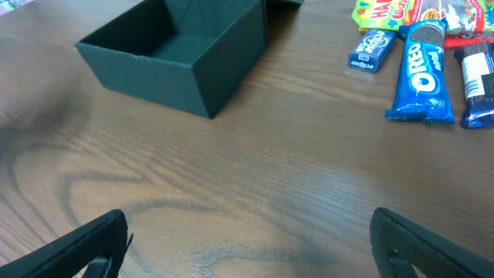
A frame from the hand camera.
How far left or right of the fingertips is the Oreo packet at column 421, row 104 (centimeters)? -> Right by 17.3 centimeters.
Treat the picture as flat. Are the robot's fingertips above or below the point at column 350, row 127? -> Below.
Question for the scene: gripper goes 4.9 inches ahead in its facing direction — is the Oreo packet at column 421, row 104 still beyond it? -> Yes.
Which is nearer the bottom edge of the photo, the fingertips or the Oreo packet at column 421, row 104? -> The fingertips.
